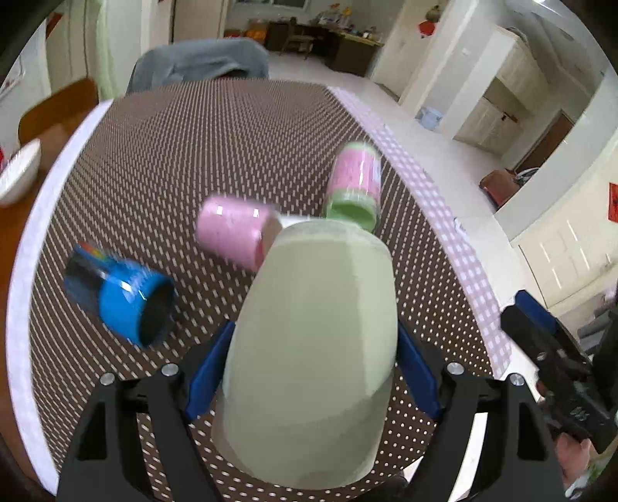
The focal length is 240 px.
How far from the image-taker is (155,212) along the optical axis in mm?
241

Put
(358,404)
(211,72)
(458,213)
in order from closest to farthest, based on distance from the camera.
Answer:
(358,404) < (211,72) < (458,213)

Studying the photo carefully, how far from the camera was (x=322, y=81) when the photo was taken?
7.907 feet

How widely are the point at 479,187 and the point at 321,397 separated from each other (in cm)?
288.3

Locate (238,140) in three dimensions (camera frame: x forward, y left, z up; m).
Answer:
(0.337, 0.116, 0.189)

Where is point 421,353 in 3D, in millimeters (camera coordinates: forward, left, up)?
(76, -41, -35)

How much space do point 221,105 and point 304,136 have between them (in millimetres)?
197

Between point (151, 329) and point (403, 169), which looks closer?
point (151, 329)

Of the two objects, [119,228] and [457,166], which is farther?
[457,166]

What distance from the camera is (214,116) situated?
14.29 inches

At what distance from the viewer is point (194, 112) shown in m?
0.36

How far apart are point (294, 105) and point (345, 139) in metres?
0.15

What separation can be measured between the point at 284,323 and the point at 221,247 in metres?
0.15

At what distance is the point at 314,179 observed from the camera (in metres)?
0.33

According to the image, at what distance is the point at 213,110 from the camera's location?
37.5 centimetres

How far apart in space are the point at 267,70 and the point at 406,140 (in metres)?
1.84

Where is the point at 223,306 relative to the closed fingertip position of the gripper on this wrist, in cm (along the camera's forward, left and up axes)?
(8.3, 8.2, -1.1)

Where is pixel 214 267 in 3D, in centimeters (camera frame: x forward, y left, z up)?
(23.0, 9.8, -1.0)

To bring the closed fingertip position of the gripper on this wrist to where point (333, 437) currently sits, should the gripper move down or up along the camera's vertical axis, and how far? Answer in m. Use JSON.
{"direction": "down", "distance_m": 0.021}

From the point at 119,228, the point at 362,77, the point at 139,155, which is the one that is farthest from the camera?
the point at 362,77

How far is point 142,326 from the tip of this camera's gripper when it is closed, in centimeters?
13.9

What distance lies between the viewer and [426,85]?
2.12m

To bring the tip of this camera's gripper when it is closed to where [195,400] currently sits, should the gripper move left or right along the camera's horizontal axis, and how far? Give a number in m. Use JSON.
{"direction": "left", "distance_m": 0.035}

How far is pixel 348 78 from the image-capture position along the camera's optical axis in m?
2.76

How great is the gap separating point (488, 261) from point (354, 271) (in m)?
1.98

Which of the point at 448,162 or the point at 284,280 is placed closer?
the point at 284,280

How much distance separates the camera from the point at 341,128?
1.406 ft
